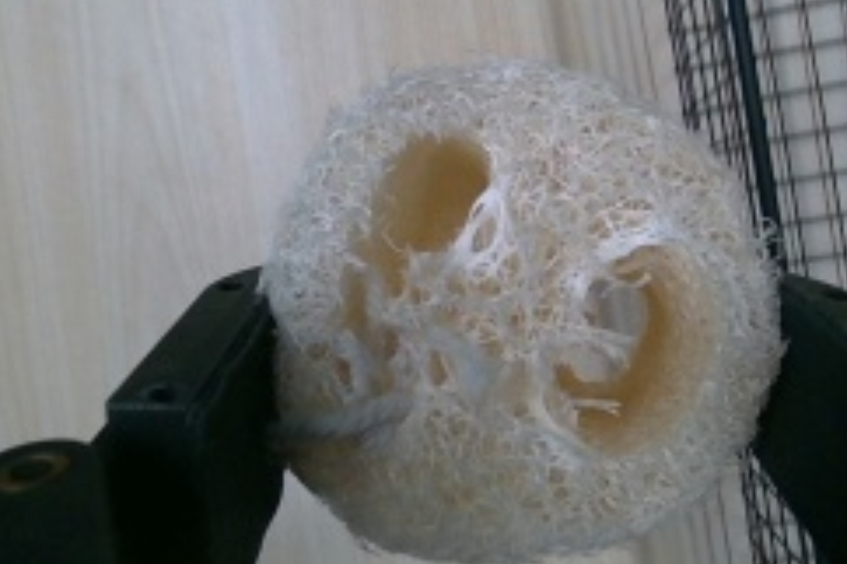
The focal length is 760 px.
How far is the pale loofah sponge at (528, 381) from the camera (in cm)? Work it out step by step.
Real size ≈ 5.0 cm
Endpoints: (498, 60), (545, 556)
Size in pixels = sqrt((545 - 498)^2 + (556 - 60)^2) = 498 px
Distance from the camera = focal length * real size / size in pixels = 760 * 5.0 / 498 = 7.6 cm
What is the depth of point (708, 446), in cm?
7.3
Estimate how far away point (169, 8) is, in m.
0.252
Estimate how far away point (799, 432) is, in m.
0.083
